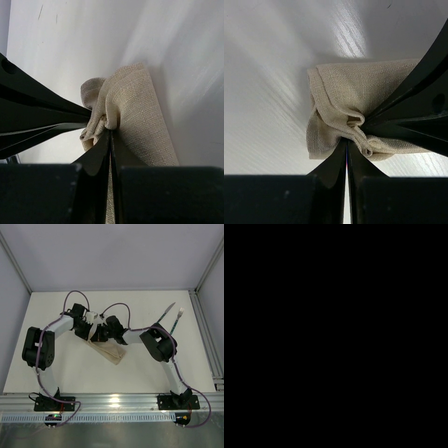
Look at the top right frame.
**Question:** Gripper aimed at the napkin at column 355, row 99, within 19 mm? Write 1 for yes and 0 for no.
**Answer:** 0

**Question:** how much further does the gripper need to advance to be level with the napkin at column 355, row 99
Answer in mm. Reply in plain English.
**Answer:** 13 mm or so.

